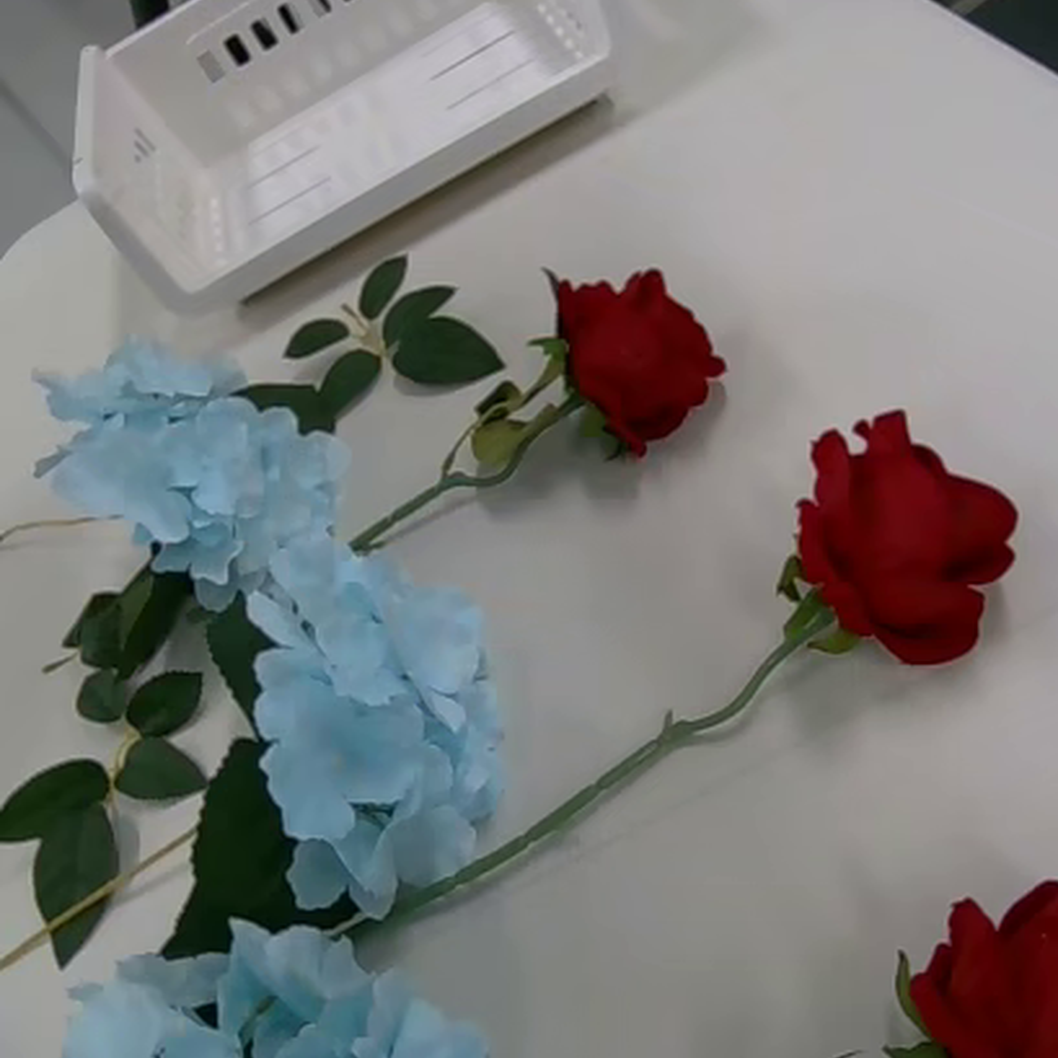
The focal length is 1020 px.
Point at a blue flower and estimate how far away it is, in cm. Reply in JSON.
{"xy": [381, 725], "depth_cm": 37.7}
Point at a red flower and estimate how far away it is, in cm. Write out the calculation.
Position in the image: (645, 363)
Edge pixels: (581, 287), (685, 415)
Apparent span = sqrt((685 - 581)^2 + (415 - 287)^2) = 165 px
Real span ≈ 8.0 cm
Distance = focal length * real span / apparent span = 1020 * 8.0 / 165 = 49.5 cm
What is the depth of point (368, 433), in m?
0.588
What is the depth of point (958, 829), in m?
0.345
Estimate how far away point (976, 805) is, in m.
0.347
